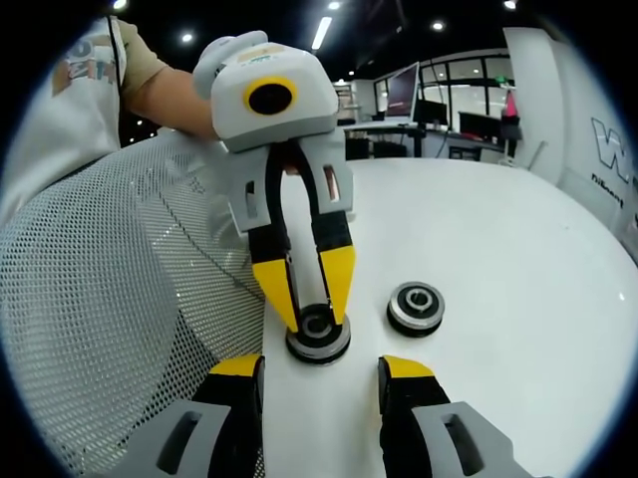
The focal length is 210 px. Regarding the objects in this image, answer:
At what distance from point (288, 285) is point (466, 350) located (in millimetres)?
133

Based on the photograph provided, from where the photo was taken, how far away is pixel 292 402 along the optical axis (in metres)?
0.105

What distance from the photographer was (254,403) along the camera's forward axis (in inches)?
2.79

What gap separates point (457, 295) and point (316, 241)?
5.21 inches

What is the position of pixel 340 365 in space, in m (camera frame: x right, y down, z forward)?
(0.012, 0.074, 0.123)

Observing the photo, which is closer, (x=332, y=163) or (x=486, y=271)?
(x=332, y=163)

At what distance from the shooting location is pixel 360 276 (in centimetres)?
18.9

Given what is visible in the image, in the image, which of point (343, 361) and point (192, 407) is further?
point (343, 361)

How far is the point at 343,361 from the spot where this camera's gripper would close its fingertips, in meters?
0.015

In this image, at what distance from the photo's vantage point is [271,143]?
12.6cm

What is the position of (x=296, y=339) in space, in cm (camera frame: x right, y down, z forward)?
(-1.6, 5.5, 12.5)

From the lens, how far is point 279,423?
3.67 inches

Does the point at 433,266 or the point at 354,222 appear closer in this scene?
the point at 433,266

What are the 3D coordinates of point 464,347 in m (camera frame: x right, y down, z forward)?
(0.103, 0.069, 0.116)

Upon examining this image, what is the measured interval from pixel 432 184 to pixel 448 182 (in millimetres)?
52

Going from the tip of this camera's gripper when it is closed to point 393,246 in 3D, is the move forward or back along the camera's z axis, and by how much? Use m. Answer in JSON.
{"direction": "forward", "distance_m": 0.093}

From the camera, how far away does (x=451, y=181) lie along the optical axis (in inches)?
15.02

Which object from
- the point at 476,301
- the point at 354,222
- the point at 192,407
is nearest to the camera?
the point at 192,407

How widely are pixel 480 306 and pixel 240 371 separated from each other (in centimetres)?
18.4

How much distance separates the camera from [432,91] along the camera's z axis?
8.639 ft

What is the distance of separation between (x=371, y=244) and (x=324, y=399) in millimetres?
163

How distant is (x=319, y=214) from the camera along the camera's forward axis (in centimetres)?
12.4

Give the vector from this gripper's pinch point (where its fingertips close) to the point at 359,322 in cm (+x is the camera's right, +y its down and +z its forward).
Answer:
(2.4, -0.9, 2.5)

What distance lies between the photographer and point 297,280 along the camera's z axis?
0.193 meters

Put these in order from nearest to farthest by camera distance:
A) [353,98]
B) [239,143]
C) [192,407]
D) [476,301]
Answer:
[192,407], [239,143], [476,301], [353,98]

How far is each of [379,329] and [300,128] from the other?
0.475 ft

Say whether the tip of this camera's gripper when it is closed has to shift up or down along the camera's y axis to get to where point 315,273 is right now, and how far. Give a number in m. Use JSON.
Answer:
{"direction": "up", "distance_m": 0.042}
